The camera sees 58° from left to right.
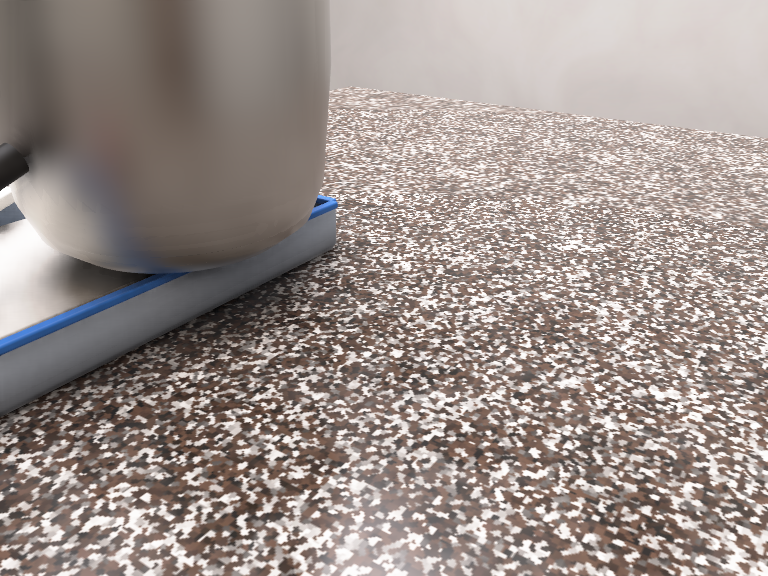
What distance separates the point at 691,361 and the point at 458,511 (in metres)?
0.208

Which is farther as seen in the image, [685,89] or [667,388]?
[685,89]

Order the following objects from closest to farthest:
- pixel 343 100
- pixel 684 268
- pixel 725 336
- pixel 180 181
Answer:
pixel 180 181
pixel 725 336
pixel 684 268
pixel 343 100

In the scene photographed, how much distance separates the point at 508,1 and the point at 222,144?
201.5cm

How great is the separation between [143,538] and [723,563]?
0.809ft

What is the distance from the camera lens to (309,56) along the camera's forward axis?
420 millimetres

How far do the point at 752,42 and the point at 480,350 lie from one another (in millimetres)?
1815

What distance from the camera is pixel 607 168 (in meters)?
0.843

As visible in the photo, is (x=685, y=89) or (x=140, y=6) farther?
(x=685, y=89)

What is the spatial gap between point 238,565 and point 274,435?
0.285 ft

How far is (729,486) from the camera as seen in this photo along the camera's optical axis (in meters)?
0.334

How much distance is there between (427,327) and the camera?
0.476m

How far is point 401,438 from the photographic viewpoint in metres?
0.365

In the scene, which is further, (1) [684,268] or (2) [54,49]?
(1) [684,268]

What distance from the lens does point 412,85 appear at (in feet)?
8.095

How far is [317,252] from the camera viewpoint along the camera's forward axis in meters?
0.578

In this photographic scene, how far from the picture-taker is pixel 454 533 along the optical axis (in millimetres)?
305

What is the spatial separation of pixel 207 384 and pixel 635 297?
31.7cm

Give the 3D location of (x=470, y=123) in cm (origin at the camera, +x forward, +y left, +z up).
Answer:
(106.6, -13.3, 25.2)

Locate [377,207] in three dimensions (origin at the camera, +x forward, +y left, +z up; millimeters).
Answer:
(703, 7, 81)

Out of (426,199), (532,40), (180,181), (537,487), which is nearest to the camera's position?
(537,487)

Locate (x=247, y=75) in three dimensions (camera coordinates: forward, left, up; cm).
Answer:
(38.5, 7.6, 11.8)

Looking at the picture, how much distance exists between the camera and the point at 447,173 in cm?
81.7
